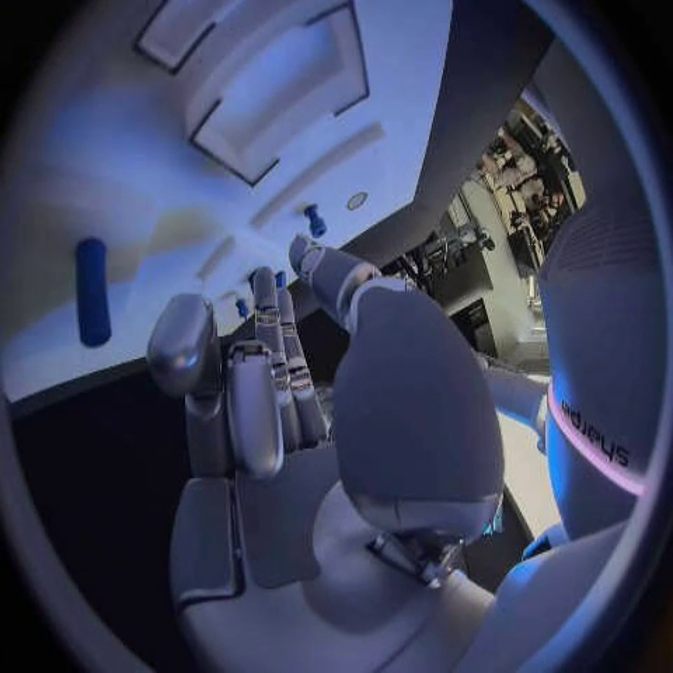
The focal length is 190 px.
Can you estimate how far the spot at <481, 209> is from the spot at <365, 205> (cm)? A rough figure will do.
287 cm
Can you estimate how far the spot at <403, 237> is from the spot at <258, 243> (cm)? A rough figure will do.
38 cm
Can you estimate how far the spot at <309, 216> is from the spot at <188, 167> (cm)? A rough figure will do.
10 cm
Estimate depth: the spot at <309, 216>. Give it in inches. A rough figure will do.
6 in
